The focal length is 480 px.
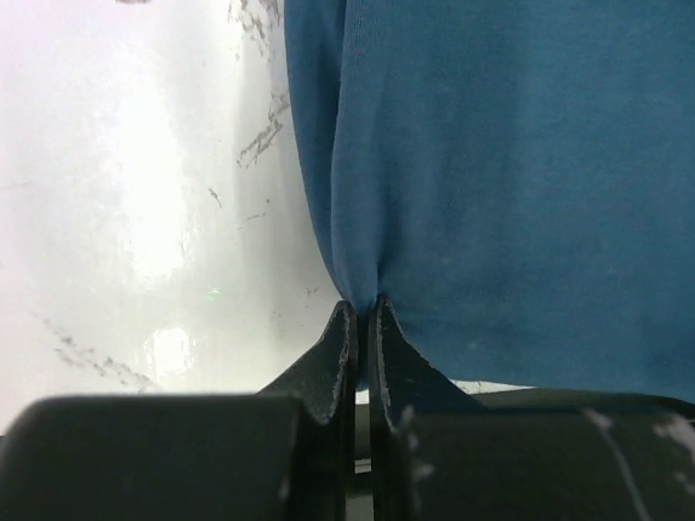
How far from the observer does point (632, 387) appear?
18.7cm

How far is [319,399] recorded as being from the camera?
7.6 centimetres

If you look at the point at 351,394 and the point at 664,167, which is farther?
the point at 664,167

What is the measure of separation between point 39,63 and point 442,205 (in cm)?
12.7

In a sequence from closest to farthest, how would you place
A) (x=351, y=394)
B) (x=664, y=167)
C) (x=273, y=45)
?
(x=351, y=394)
(x=273, y=45)
(x=664, y=167)

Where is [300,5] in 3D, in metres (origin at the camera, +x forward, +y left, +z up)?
(0.138, 0.014, 0.075)

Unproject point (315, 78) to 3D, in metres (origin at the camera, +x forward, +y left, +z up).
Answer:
(0.143, 0.010, 0.055)

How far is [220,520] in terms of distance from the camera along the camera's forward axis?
30 mm

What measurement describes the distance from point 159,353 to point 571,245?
0.15 m

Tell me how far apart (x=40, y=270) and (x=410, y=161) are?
0.399ft

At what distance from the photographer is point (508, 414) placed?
3.3 cm

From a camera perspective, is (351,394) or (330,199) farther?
(330,199)

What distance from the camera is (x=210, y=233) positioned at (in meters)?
0.16

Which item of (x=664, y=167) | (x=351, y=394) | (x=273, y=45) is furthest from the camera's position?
(x=664, y=167)

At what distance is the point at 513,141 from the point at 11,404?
0.19 m

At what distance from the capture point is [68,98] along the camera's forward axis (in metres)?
0.14

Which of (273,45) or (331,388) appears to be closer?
(331,388)

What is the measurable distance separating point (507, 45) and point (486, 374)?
115 millimetres

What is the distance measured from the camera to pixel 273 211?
15.9cm

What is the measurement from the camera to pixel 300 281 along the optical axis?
167 mm

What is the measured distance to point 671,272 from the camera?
178 millimetres

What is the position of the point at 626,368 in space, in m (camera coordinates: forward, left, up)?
(0.185, -0.112, -0.044)

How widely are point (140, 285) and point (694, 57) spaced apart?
0.674 ft
